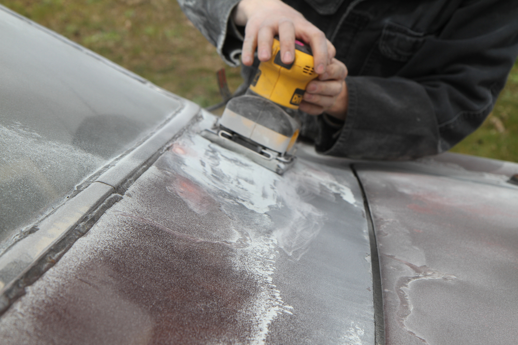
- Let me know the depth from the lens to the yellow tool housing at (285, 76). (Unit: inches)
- I'd estimate 19.8 in.
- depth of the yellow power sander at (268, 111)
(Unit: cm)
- It's about 50.7 cm away.
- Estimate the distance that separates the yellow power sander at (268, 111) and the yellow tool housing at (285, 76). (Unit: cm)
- Around 4.6 cm.
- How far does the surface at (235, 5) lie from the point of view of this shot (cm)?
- 60.8 cm.
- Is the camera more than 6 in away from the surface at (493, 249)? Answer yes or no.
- yes
